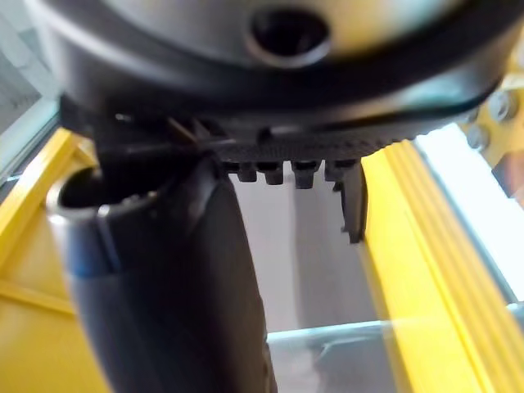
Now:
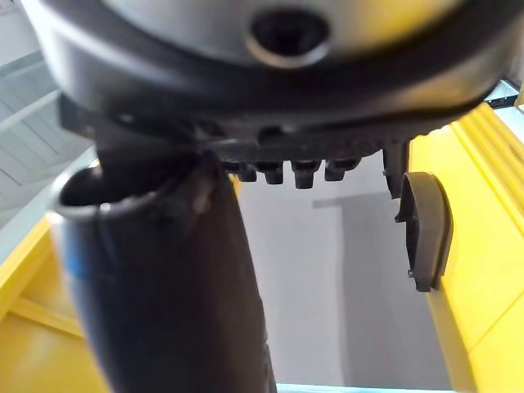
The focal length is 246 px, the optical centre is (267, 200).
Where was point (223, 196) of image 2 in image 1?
on the gripper
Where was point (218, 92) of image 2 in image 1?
on the gripper
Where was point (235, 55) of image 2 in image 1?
on the gripper
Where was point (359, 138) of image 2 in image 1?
on the gripper
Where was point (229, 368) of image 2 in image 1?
on the gripper
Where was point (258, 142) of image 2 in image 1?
on the gripper
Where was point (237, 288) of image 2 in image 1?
on the gripper
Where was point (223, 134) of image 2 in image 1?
on the gripper
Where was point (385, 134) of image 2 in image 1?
on the gripper
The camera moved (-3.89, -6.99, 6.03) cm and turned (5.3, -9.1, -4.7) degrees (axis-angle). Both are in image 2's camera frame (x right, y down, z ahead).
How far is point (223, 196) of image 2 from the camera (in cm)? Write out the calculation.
In image 1: it moves with the camera, so can't triangulate
Depth by eye ≈ 6.9 cm
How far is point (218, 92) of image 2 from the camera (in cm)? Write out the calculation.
In image 1: it moves with the camera, so can't triangulate
Depth by eye ≈ 5.5 cm
